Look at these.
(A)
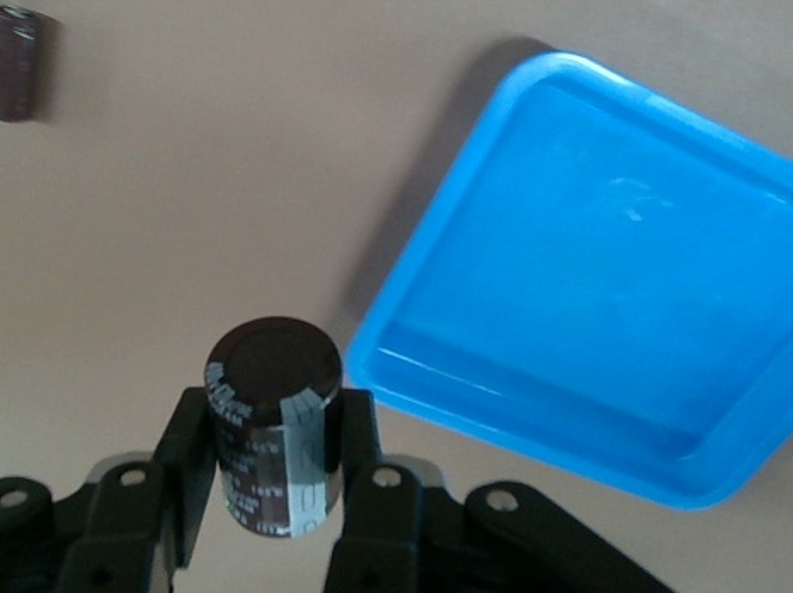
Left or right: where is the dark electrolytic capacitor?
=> Left
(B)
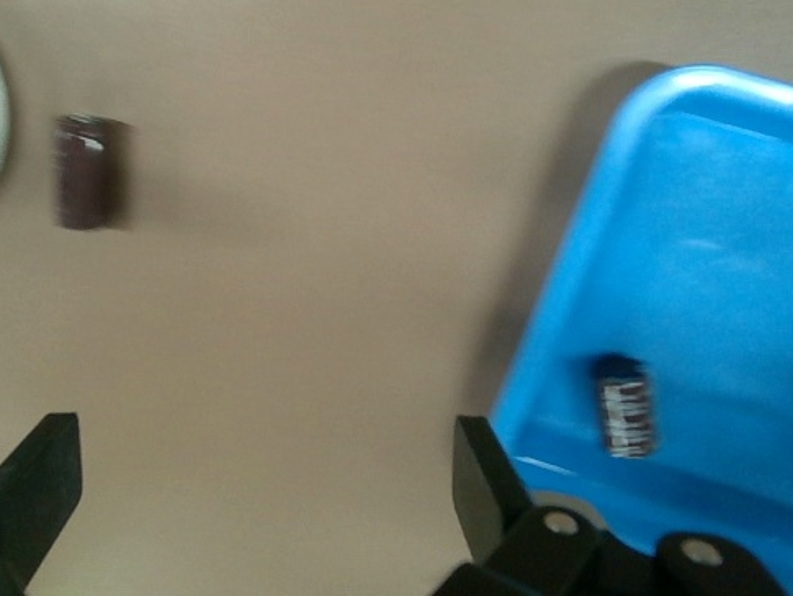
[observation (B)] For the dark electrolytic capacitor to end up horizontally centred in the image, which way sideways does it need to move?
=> Left
